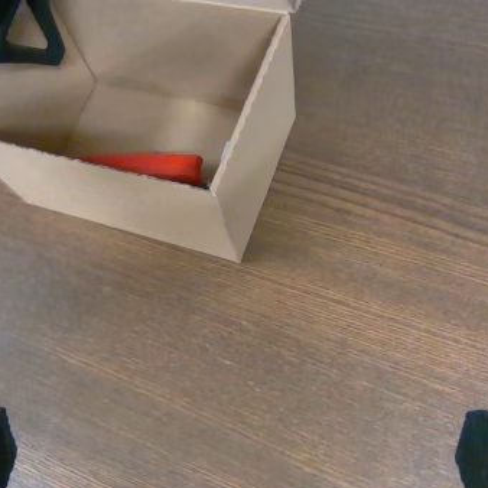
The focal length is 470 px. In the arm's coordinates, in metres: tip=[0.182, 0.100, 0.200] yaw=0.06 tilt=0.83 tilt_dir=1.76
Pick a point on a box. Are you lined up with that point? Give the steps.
Box: pixel (169, 81)
Going straight down, the gripper lands at: (285, 446)
Offset right in the picture ~ -0.086 m
Offset up in the picture ~ 0.282 m
Picture right, in the arm's axes = (cos(yaw), sin(yaw)) = (cos(0.06), sin(0.06)) = (0.998, 0.060)
Picture up, in the arm's axes = (-sin(yaw), cos(yaw)) = (-0.060, 0.998)
Move = offset right * picture right + offset up * picture up = -0.086 * (0.998, 0.060) + 0.282 * (-0.060, 0.998) = (-0.103, 0.276) m
Target = tip + move = (0.182, 0.100) + (-0.103, 0.276) = (0.079, 0.376) m
Length of the move = sqrt((-0.103)**2 + 0.276**2) = 0.295 m
Lined up (within 0.02 m)? 0.295 >= 0.02, so no
